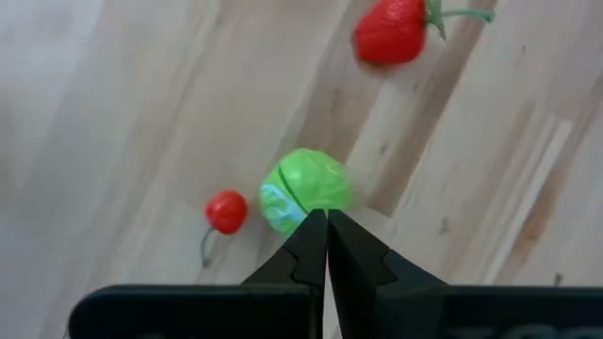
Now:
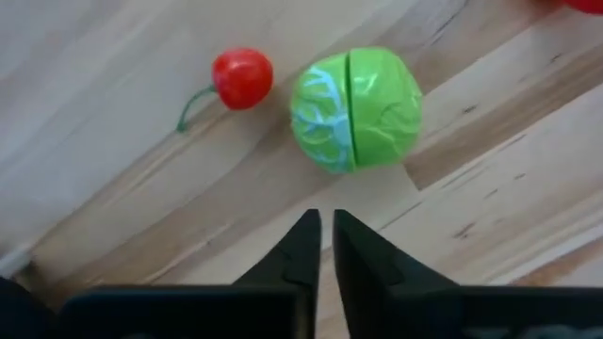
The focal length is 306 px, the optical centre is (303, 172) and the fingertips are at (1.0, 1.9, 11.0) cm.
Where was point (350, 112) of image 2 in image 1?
[296, 199]
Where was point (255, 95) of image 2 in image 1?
[240, 217]
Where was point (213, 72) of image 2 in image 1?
[207, 218]
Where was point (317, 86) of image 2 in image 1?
[269, 194]
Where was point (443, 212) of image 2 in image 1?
[418, 221]
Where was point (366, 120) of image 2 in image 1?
[308, 199]
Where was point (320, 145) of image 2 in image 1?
[290, 228]
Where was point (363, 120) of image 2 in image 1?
[307, 200]
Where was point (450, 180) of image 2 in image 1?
[407, 197]
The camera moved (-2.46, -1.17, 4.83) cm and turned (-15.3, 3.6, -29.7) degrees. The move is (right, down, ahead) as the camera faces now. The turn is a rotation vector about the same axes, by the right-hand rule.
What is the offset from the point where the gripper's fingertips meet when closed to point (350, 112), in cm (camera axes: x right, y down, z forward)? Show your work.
In image 1: (296, 199)
Lens distortion: small
Corrected for the turn = (296, 199) rotated by (15.3, -3.6, 29.7) degrees = (286, 108)
Parallax in x = 286 - 350 = -64 px
Pixels from centre = 286 - 303 = -17 px
Depth = (focal length * move right - pixels from centre * move ahead) / parallax = (306 * (-2.46) - (-17) * 4.83) / (-64) = (-752.76 - (-82.11)) / (-64) = -670.65 / (-64) = 10.5 cm
Right of the camera = (x - centre x) * depth / focal length = (350 - 303) * 10.5 / 306 = 1.6 cm
Down from the camera = (y - centre y) * depth / focal length = (112 - 172) * 10.5 / 306 = -2.1 cm
From the fingertips = (right, down, depth) - fingertips = (1.6, -2.1, 10.5) - (1.0, 1.9, 11.0) = (0.6, -4.0, -0.5) cm
If I closed now, would that point be between the fingertips? no
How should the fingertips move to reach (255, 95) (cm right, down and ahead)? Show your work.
In image 1: (240, 217)
Lens distortion: small
Corrected for the turn = (240, 217) rotated by (15.3, -3.6, 29.7) degrees = (226, 95)
Parallax in x = 226 - 255 = -29 px
Pixels from centre = 226 - 303 = -77 px
Depth = (focal length * move right - pixels from centre * move ahead) / parallax = (306 * (-2.46) - (-77) * 4.83) / (-29) = (-752.76 - (-371.91)) / (-29) = -380.85 / (-29) = 13.1 cm
Right of the camera = (x - centre x) * depth / focal length = (255 - 303) * 13.1 / 306 = -2.1 cm
Down from the camera = (y - centre y) * depth / focal length = (95 - 172) * 13.1 / 306 = -3.3 cm
From the fingertips = (right, down, depth) - fingertips = (-2.1, -3.3, 13.1) - (1.0, 1.9, 11.0) = (-3.1, -5.2, 2.1) cm
If I closed now, would that point be between the fingertips? no
